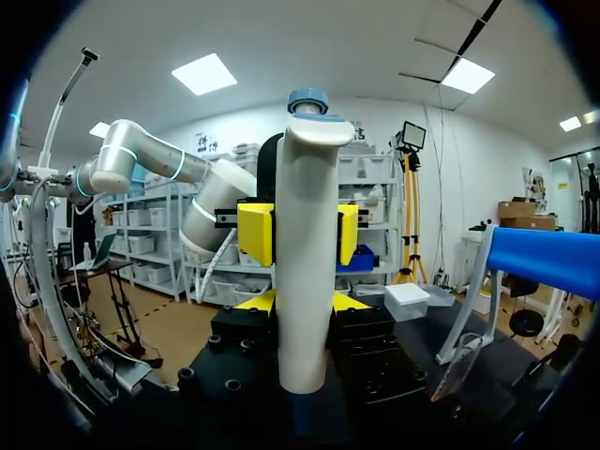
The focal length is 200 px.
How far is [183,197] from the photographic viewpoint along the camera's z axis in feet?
7.02

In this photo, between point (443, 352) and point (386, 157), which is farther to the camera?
point (386, 157)

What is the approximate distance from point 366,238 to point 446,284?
55.65 inches

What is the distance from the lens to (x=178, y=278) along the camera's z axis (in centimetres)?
209.0

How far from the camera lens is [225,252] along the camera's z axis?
6.362 ft

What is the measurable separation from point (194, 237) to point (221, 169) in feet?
0.41

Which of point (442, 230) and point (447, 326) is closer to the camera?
point (447, 326)

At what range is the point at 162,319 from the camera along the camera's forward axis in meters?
1.50

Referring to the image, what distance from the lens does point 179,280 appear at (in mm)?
2107

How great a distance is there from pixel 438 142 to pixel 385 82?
3.550 feet

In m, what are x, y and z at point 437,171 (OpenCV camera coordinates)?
(1.757, -0.637, 2.127)

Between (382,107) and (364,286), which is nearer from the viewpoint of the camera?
(364,286)

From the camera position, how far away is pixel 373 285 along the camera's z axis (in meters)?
1.93

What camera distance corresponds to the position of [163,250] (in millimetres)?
2552

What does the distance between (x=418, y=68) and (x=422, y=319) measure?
93.82 inches

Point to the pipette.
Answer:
[305,262]

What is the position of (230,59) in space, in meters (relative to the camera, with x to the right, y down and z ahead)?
(-0.745, -1.609, 1.400)

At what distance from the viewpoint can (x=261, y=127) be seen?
2.40 metres
